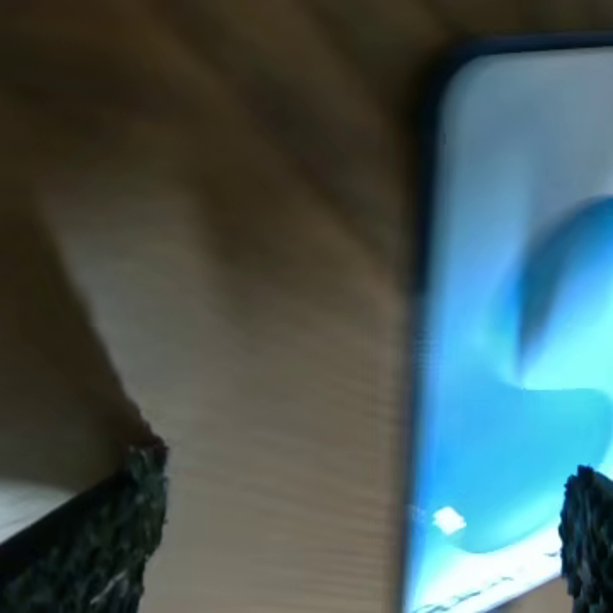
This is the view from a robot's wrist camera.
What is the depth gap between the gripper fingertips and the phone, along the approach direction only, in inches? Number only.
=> 1.1
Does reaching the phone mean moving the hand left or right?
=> right
